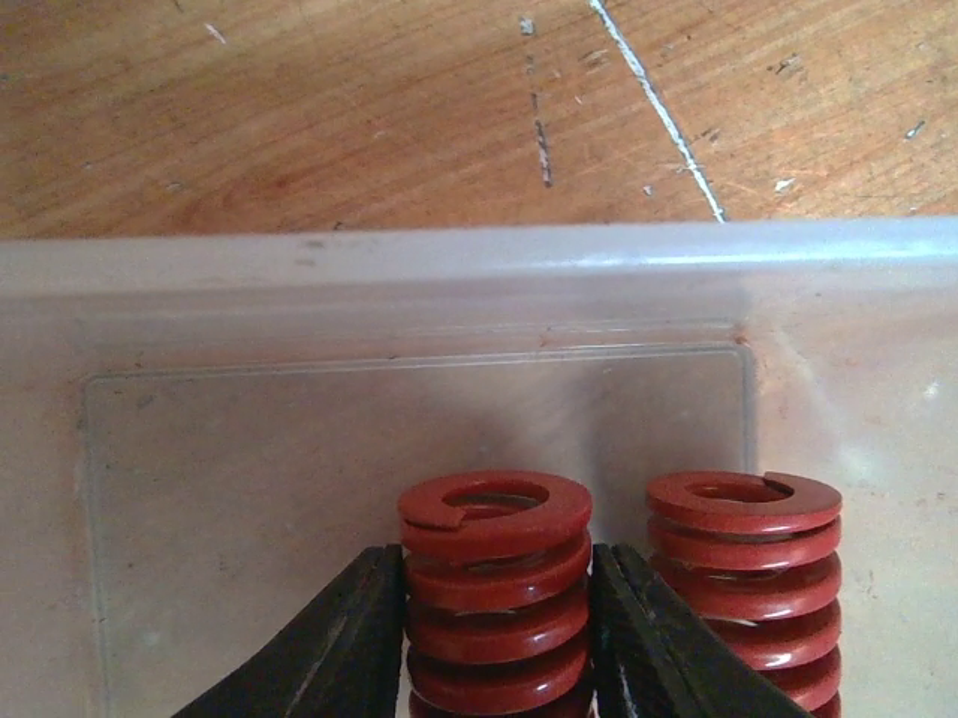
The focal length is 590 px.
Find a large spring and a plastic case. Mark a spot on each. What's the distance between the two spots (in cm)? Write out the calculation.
Large spring: pixel (497, 542), depth ≈ 7.8 cm
Plastic case: pixel (225, 407), depth ≈ 10.4 cm
Difference across the image ≈ 5.1 cm
Depth difference = 10.4 − 7.8 = 2.6 cm
Total distance = √(difference across the image² + depth difference²) = √(5.1² + 2.6²) = 5.7 cm
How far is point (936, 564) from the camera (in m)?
0.121
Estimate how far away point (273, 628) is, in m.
0.107
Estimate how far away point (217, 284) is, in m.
0.102
